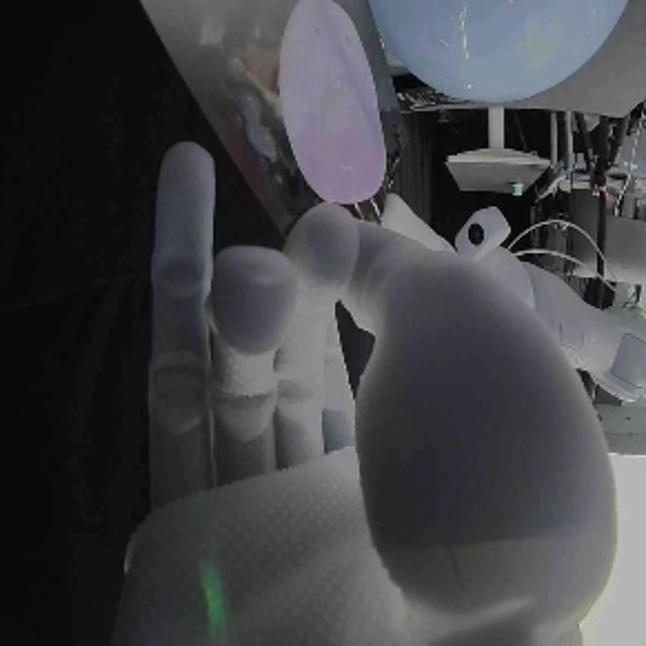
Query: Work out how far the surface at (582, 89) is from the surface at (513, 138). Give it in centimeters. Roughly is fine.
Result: Around 207 centimeters
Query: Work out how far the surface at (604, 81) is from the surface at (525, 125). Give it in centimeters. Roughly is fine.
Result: Around 212 centimeters
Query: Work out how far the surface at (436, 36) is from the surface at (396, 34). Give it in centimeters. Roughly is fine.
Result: Around 3 centimeters
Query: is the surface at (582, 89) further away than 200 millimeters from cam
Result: Yes
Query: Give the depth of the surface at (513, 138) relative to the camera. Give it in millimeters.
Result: Around 1921 millimeters
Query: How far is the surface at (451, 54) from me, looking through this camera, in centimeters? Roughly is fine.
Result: Around 13 centimeters
